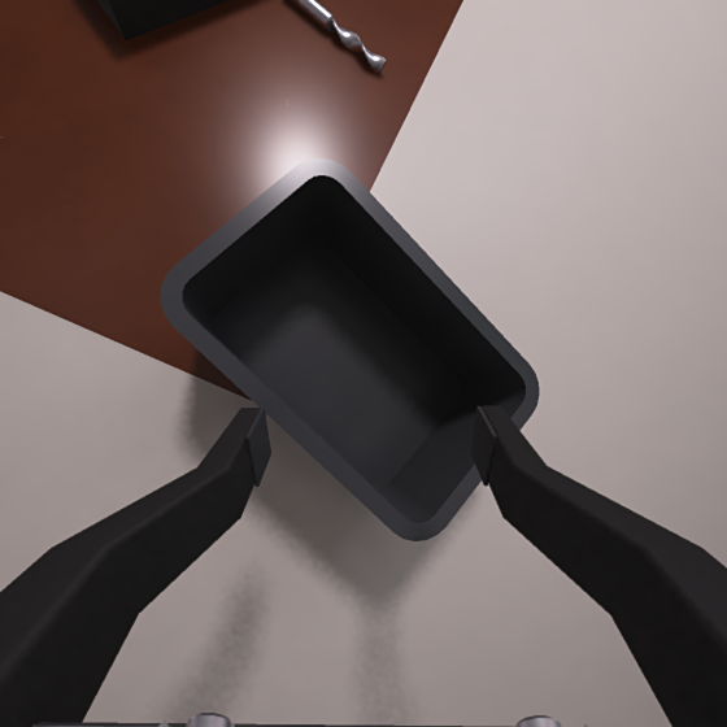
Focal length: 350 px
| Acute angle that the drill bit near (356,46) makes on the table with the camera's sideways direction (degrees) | 33 |
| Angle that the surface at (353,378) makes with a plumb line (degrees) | 90 |
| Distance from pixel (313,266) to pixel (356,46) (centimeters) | 16.7 |
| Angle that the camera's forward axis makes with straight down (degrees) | 14 |
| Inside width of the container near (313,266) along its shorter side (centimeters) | 9.2 |
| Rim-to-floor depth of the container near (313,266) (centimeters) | 6.6 |
